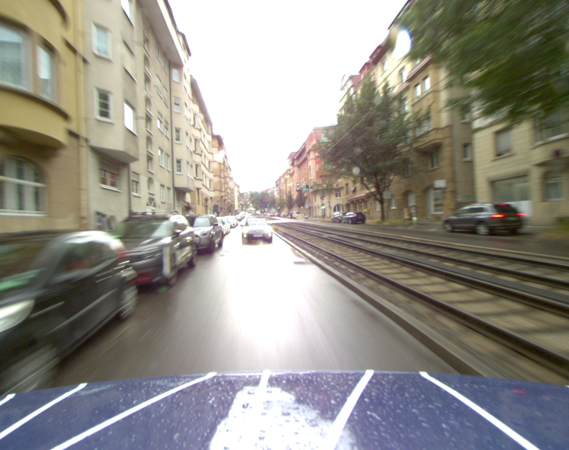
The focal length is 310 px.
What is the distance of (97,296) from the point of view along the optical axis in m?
3.72

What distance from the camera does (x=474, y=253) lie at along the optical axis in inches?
435

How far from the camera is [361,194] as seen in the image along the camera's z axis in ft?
146

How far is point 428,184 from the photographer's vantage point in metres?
29.2

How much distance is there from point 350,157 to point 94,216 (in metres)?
21.3

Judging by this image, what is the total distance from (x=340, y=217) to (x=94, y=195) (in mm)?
33603

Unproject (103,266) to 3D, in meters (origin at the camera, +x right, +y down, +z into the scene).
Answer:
(-2.59, 0.59, 4.22)

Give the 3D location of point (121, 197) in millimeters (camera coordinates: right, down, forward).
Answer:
(-8196, -1366, 14781)

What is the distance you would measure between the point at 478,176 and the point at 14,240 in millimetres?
26139

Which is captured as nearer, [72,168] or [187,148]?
[72,168]

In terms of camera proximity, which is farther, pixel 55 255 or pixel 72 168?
pixel 72 168

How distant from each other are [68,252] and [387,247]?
11.9 meters

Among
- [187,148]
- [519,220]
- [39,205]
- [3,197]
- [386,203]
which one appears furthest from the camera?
[386,203]

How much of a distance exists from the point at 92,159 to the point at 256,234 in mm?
8466

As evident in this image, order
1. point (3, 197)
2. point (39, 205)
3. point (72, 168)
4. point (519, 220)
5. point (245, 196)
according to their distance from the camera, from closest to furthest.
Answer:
point (3, 197) < point (39, 205) < point (72, 168) < point (519, 220) < point (245, 196)

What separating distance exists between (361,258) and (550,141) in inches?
543

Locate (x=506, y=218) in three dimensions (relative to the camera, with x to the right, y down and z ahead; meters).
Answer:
(10.78, -0.36, 15.62)

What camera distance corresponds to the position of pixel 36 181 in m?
9.33

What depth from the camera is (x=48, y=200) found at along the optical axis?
9.34 meters

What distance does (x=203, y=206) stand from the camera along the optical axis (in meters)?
40.6

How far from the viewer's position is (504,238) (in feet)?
49.9

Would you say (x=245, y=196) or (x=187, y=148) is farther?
(x=245, y=196)

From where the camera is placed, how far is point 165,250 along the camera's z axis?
6477 millimetres
